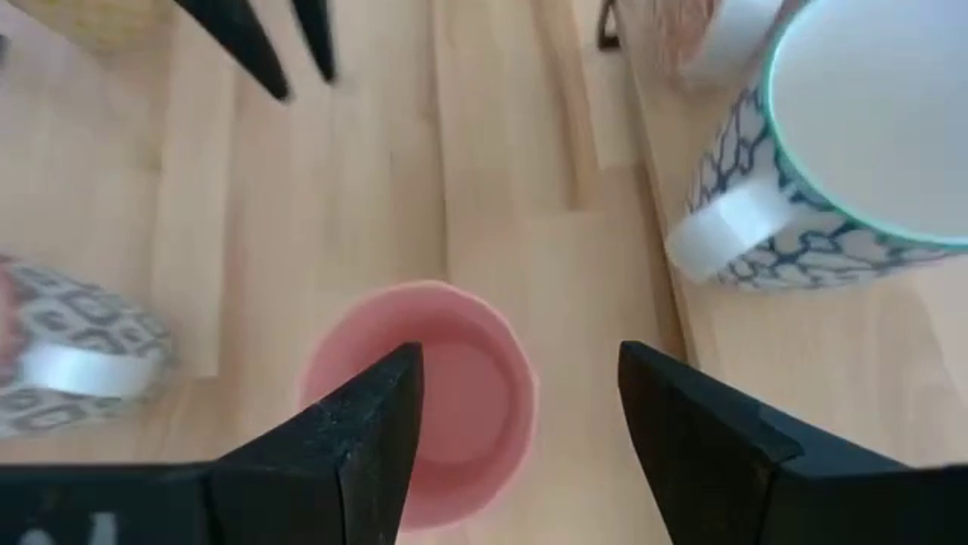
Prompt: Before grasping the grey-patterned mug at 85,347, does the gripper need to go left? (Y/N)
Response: Y.

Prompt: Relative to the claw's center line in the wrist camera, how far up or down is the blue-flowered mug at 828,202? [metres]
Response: I'd say 0.029m up.

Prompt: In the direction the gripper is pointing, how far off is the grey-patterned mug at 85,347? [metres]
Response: Still 0.085m.

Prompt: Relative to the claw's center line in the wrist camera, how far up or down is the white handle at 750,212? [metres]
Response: It's 0.024m up.

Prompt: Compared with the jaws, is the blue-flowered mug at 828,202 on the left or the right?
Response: Right, I think.

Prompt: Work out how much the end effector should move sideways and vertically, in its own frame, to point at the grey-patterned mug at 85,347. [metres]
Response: You'd move 0.180m left and 0.046m down.

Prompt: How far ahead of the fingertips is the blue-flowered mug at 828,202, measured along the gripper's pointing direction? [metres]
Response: 0.027m forward.

